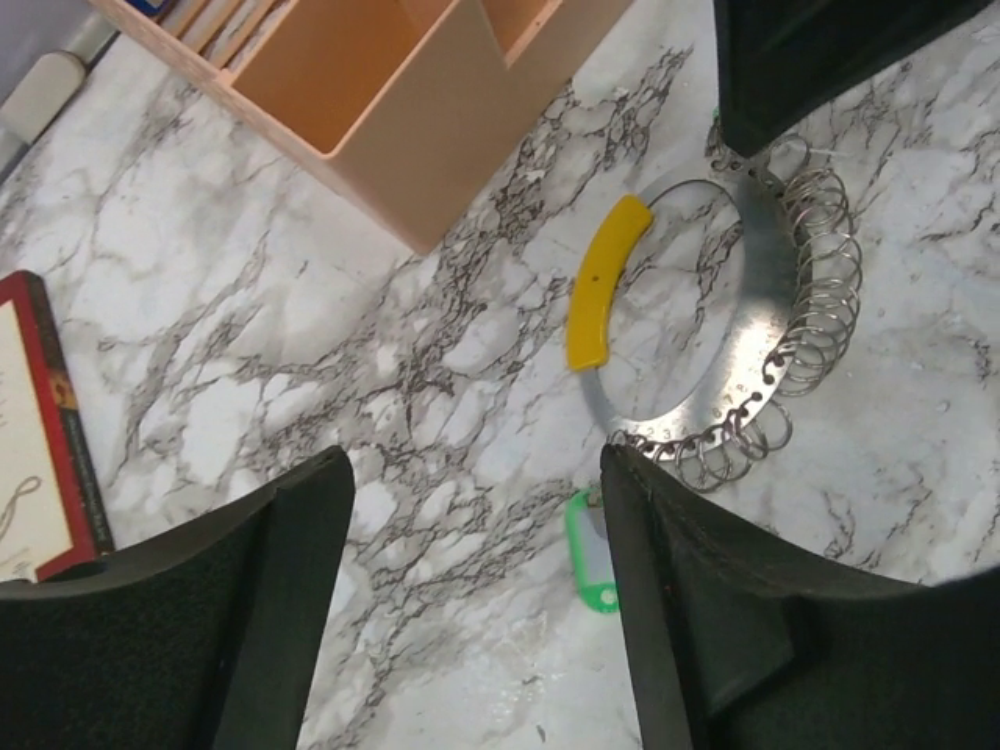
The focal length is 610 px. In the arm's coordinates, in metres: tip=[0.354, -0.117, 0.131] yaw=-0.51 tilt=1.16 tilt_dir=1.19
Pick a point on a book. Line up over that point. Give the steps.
Book: pixel (53, 522)
Where the gripper would land: (566, 496)
Gap right in the image: about -0.263 m
Gap up in the image: about -0.006 m
Image right, in the arm's axes = (cos(yaw), sin(yaw)) = (cos(-0.51), sin(-0.51)) = (0.873, -0.488)
Image up, in the arm's axes = (-sin(yaw), cos(yaw)) = (0.488, 0.873)
Move = gap right * image right + gap up * image up = -0.263 * (0.873, -0.488) + (-0.006) * (0.488, 0.873) = (-0.233, 0.123) m
Target = tip + move = (0.354, -0.117) + (-0.233, 0.123) = (0.121, 0.006) m
Distance to move = sqrt((-0.233)^2 + 0.123^2) = 0.263 m
Lined up before the move (within 0.02 m)? 0.263 >= 0.02, so no
